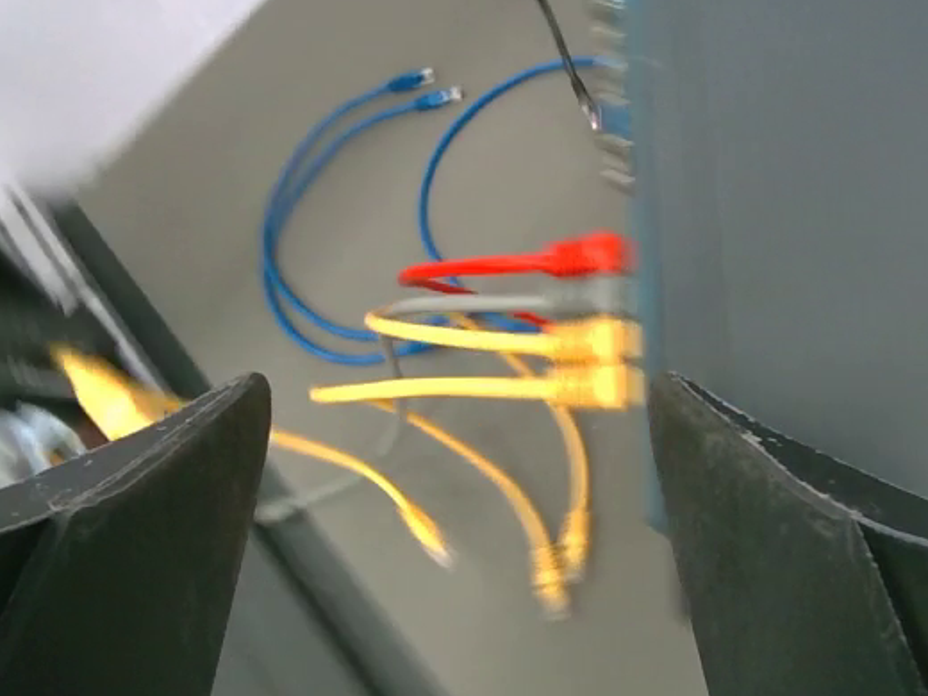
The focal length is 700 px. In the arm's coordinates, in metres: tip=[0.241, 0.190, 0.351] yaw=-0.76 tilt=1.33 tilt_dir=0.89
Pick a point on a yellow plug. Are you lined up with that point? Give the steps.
Yellow plug: pixel (118, 407)
Spot straight below the gripper: (635, 542)
Offset right in the picture ≈ -0.119 m
Offset up in the picture ≈ 0.012 m
Picture right, in the arm's axes = (cos(yaw), sin(yaw)) = (cos(-0.76), sin(-0.76)) = (0.725, -0.689)
Picture up, in the arm's axes = (-sin(yaw), cos(yaw)) = (0.689, 0.725)
Move = offset right × picture right + offset up × picture up = -0.119 × (0.725, -0.689) + 0.012 × (0.689, 0.725) = (-0.078, 0.091) m
Target = tip + move = (0.241, 0.190) + (-0.078, 0.091) = (0.163, 0.281) m
Distance to move = √((-0.078)² + 0.091²) = 0.120 m
Lined up (within 0.02 m)? 0.120 ≥ 0.02, so no
